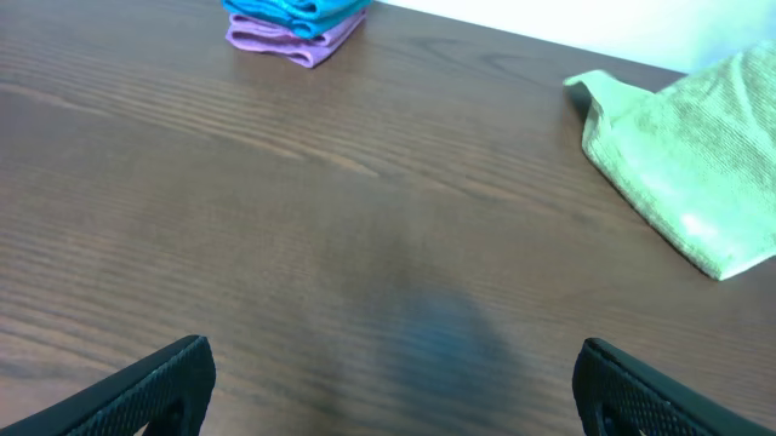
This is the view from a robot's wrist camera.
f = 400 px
> For the fingers to point straight at the purple cloth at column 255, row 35, how much horizontal and vertical travel is needed?
[1] 14.2 centimeters left, 6.4 centimeters up
[2] 14.2 centimeters right, 6.4 centimeters down
[3] 14.2 centimeters left, 6.4 centimeters down
[4] 14.2 centimeters right, 6.4 centimeters up
1
> How distant is the green fabric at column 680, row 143 from the gripper fingertips?
[1] 38.2 centimeters
[2] 156.0 centimeters
[3] 61.0 centimeters
[4] 97.6 centimeters
1
> How far must I push the gripper forward so the fingertips line up with the purple cloth?
[1] 78.0 centimeters
[2] 37.8 centimeters
2
